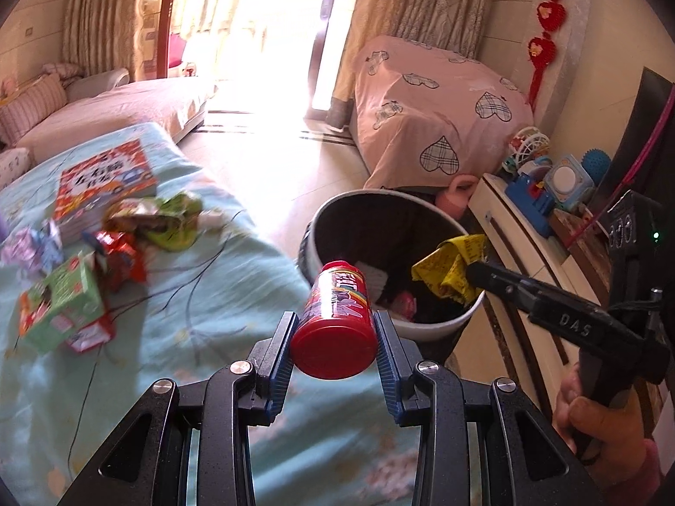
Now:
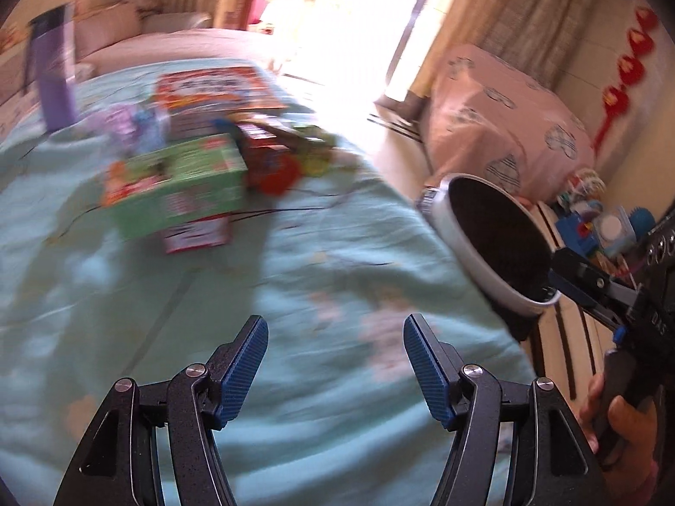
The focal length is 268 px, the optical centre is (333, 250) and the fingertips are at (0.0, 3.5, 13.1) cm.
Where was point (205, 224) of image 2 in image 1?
[89, 329]
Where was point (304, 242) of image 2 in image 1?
[170, 324]
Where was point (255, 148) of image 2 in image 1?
[109, 253]
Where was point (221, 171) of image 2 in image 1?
[76, 293]
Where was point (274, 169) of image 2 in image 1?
[131, 265]
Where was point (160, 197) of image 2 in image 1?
[50, 322]
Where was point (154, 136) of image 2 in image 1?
[52, 250]
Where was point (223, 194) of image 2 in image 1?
[87, 308]
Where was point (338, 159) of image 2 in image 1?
[203, 224]
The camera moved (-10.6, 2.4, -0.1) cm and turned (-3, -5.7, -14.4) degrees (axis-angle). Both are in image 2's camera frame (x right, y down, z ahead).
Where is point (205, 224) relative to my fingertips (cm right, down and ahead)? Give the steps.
Same point in image 1: (89, 329)
Lens distortion: too large to triangulate
Depth: about 16.1 cm
Right of the camera: about -8.4 cm
Down from the camera: about -1.7 cm
From the fingertips = (right, down, depth) - fingertips = (-8.4, -1.7, 16.1) - (0.0, 3.5, 13.1) = (-8.4, -5.2, 3.0) cm
Between the fingers? no
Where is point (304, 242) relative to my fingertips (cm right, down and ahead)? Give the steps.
Same point in image 1: (170, 324)
Lens distortion: too large to triangulate
Depth: about 20.5 cm
Right of the camera = (x - centre x) * depth / focal length = (304 - 333) * 20.5 / 268 = -2.2 cm
Down from the camera = (y - centre y) * depth / focal length = (242 - 250) * 20.5 / 268 = -0.6 cm
From the fingertips = (right, down, depth) - fingertips = (-2.2, -0.6, 20.5) - (0.0, 3.5, 13.1) = (-2.2, -4.1, 7.4) cm
Between the fingers? no
